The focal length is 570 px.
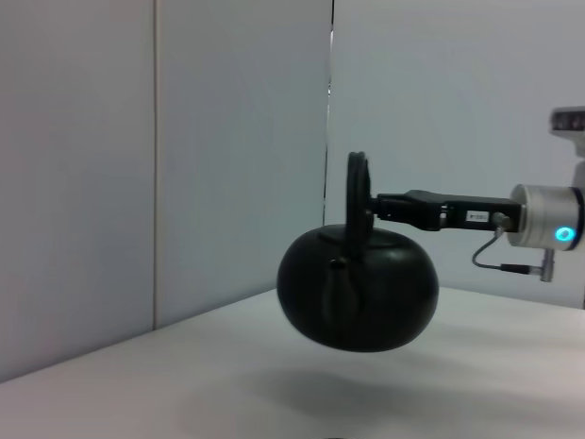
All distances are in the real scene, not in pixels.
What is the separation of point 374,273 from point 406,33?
57.9cm

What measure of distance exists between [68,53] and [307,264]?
295mm

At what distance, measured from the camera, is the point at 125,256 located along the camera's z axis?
0.600 meters

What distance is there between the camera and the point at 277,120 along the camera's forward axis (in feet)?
2.683

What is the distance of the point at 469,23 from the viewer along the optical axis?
0.831 meters

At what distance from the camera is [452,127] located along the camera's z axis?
861 millimetres

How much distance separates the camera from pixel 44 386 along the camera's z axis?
19.30 inches

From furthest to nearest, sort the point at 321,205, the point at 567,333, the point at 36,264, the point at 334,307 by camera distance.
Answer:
the point at 321,205, the point at 567,333, the point at 36,264, the point at 334,307

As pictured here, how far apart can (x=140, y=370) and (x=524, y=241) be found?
355mm

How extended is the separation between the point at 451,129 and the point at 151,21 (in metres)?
0.471

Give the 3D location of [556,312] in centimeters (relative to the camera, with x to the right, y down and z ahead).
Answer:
(34.5, 12.3, 76.5)

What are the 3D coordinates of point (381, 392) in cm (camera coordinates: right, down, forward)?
(7.7, 14.9, 49.8)

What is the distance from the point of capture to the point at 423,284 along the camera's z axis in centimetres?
42.0

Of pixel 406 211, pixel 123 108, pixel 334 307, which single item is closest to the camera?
pixel 334 307

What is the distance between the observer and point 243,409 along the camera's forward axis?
0.457m

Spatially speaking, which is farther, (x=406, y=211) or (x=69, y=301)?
(x=69, y=301)

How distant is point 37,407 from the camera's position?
17.77 inches

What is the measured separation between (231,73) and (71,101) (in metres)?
0.241

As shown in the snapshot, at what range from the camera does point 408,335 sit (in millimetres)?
420

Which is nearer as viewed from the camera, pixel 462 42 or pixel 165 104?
pixel 165 104

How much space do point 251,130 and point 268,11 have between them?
0.528 ft

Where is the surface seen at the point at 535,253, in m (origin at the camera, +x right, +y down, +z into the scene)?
(0.347, 0.049, 0.834)

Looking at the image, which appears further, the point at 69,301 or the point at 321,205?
the point at 321,205
